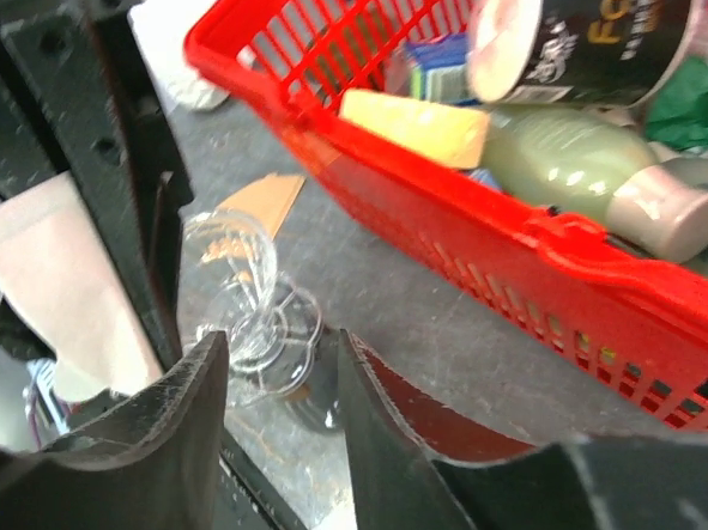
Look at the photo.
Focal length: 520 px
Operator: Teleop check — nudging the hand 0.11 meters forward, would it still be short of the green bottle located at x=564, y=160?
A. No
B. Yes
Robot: B. Yes
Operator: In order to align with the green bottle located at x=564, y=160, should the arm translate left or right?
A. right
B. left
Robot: A. right
